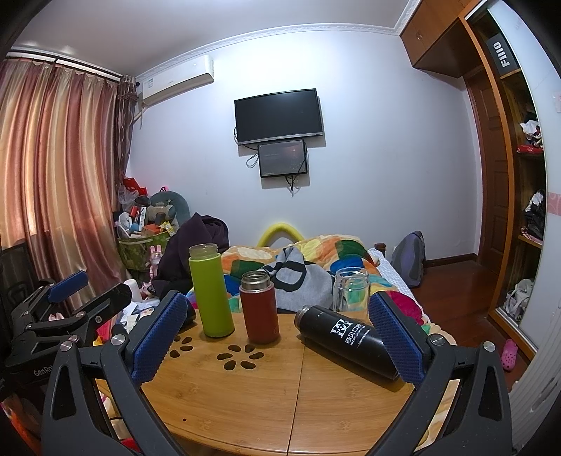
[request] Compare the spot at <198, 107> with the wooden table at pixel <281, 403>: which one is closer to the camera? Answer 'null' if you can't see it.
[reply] The wooden table at pixel <281, 403>.
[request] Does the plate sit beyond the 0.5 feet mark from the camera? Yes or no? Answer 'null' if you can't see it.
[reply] null
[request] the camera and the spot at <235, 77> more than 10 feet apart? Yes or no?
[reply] No.
